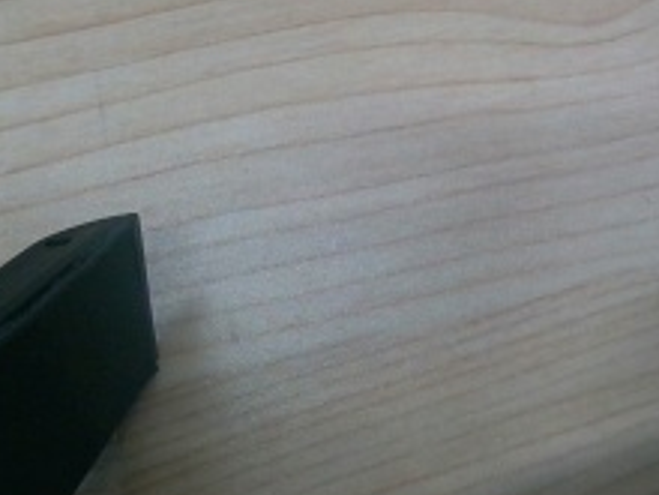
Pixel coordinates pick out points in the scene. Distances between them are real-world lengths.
How far is point column 181, row 325 located from point column 429, row 292? Tell me briefly.
=> Around 0.038 m, point to point.
Measure how far point column 13, row 292 and point column 549, row 283 are from each other. Tell me briefly.
=> Looks like 0.071 m.
Please tell me the depth of point column 91, row 376 as seen from the camera. Tell me briefly.
=> Somewhere near 0.077 m.
So how far away from us is point column 447, row 340 in this picture? Answer in a sentence.
=> I'd say 0.096 m.
